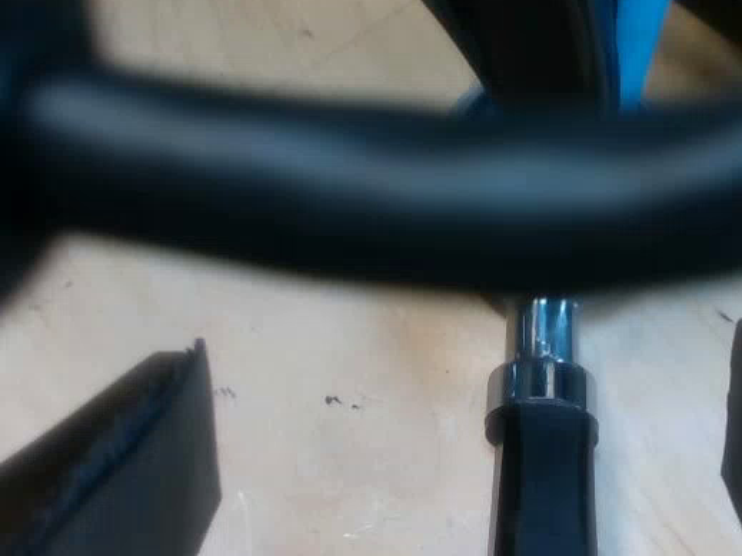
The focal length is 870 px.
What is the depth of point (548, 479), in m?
0.185
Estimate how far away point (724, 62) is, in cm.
28.6
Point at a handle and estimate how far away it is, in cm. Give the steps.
Position in the image: (545, 442)
Opposite edges: (496, 478), (592, 478)
Apparent size = 592 − 496 = 96 px
True size ≈ 2.0 cm
Depth = focal length × true size ÷ apparent size = 870 × 2.0 ÷ 96 = 18.1 cm
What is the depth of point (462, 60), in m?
0.284
